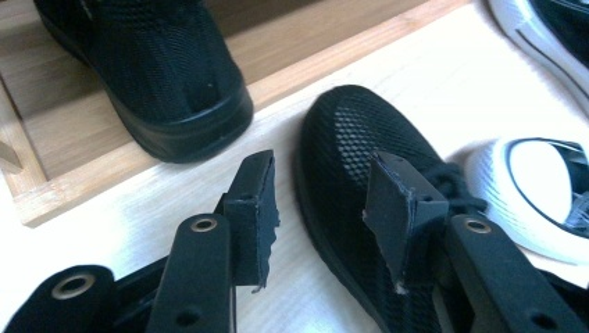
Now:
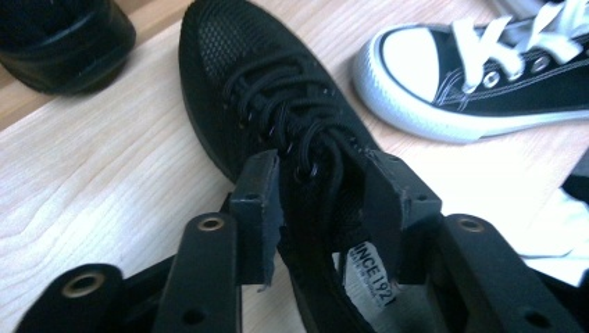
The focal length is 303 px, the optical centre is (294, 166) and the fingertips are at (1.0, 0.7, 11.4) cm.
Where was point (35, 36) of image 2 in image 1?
[182, 114]
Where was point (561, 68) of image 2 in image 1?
out of view
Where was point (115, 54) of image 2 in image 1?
[238, 131]
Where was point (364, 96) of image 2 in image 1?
[475, 188]
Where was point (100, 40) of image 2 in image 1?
[231, 119]
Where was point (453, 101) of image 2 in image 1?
[581, 226]
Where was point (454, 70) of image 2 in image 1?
[584, 192]
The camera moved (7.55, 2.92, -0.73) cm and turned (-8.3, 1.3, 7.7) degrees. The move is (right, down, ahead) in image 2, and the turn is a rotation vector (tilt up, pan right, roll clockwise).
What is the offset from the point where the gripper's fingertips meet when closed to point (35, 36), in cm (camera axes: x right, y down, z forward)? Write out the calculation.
In image 1: (182, 114)
Lens distortion: small
With the camera's turn undone = (182, 114) rotated by (8.3, -1.3, -7.7) degrees = (161, 84)
Shift in x = 161 − 35 = 126 px
Pixels from centre = 161 − 294 = -133 px
Depth = (focal length × move right − pixels from centre × move ahead) / shift = (303 × 7.55 − (-133) × (-0.73)) / 126 = (2287.65 − 97.09) / 126 = 2190.56 / 126 = 17.4 cm
Right of the camera ≈ -15.1 cm
Down from the camera ≈ -7.6 cm
Offset = (right, down, depth) − fingertips = (-15.1, -7.6, 17.4) − (1.0, 0.7, 11.4) = (-16.1, -8.3, 6.0) cm
Is that point where the fingertips would close? no
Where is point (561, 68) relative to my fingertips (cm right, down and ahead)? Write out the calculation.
In image 1: out of view, so can't triangulate
Depth by eye ≈ 22.0 cm
Right of the camera ≈ 19.6 cm
Down from the camera ≈ -7.2 cm
Offset = (right, down, depth) − fingertips = (19.6, -7.2, 22.0) − (1.0, 0.7, 11.4) = (18.6, -7.9, 10.6) cm
Is that point where the fingertips would close? no
